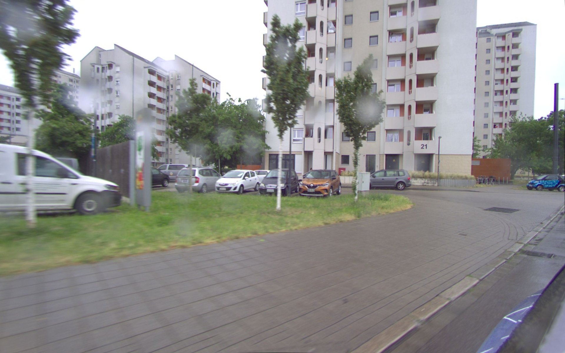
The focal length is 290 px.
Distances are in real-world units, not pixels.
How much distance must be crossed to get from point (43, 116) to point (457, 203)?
24053 millimetres

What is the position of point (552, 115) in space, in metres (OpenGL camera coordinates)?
(35.02, 7.13, -37.32)

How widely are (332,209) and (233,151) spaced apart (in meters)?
25.8

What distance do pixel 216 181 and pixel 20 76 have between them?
503 inches

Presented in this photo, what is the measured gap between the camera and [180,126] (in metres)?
15.1

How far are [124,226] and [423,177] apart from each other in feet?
91.7

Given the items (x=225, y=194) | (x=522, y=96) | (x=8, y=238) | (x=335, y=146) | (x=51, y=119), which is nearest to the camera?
(x=8, y=238)

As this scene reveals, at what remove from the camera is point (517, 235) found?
7134 mm

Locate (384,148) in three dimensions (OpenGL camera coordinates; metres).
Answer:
(11.86, 2.63, -32.86)

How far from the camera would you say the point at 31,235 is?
516cm

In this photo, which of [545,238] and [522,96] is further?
[522,96]

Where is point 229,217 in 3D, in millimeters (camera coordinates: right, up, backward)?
(-1333, -1160, -7999)

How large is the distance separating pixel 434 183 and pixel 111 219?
2819cm

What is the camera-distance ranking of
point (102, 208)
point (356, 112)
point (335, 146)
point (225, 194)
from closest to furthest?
point (102, 208) → point (356, 112) → point (225, 194) → point (335, 146)

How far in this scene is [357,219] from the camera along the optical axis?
8.49 metres

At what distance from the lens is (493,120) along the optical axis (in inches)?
2900

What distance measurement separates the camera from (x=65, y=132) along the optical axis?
18199mm

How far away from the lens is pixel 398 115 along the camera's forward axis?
3277 centimetres

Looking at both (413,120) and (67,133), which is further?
(413,120)

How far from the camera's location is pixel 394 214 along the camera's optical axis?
9281mm

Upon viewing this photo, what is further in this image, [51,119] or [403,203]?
[51,119]

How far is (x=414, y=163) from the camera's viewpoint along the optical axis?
3031 cm

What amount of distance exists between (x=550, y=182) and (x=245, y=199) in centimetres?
3006
